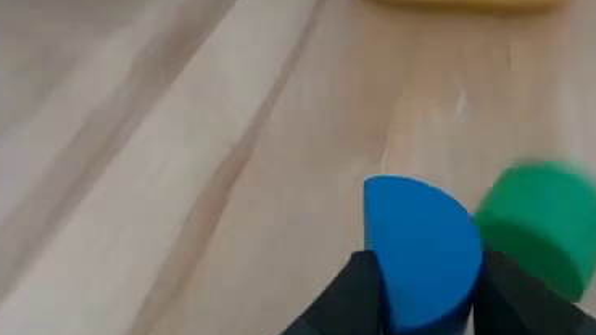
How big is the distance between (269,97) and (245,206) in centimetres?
6.1

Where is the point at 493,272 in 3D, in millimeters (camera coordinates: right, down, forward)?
(35, 19, 88)

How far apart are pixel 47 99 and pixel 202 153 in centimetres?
7.9

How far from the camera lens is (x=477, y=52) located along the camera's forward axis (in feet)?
0.756

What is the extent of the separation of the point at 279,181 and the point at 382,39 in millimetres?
104

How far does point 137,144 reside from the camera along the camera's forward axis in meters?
0.201

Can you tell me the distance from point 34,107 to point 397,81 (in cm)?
14.7

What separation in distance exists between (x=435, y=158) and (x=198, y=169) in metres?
0.083

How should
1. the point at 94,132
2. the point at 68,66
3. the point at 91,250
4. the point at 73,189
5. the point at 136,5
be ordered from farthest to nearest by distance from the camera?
the point at 136,5, the point at 68,66, the point at 94,132, the point at 73,189, the point at 91,250

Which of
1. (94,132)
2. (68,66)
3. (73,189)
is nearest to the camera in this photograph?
(73,189)

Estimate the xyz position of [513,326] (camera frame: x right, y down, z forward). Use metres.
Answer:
(0.030, 0.023, 0.070)

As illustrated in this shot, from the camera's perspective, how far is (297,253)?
0.154 m

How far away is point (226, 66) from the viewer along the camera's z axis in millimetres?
236

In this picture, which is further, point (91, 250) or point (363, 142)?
point (363, 142)

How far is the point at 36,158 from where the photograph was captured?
199mm

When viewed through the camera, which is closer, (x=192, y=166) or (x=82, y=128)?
(x=192, y=166)

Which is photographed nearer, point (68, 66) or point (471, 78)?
point (471, 78)

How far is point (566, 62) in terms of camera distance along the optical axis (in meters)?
0.219

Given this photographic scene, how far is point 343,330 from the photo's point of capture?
0.226 ft

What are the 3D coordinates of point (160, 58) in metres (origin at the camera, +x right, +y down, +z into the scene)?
(-0.061, -0.049, 0.246)

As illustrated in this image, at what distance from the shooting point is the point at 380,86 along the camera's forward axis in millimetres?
217

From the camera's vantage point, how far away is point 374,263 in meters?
0.096

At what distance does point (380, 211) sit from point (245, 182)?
81mm
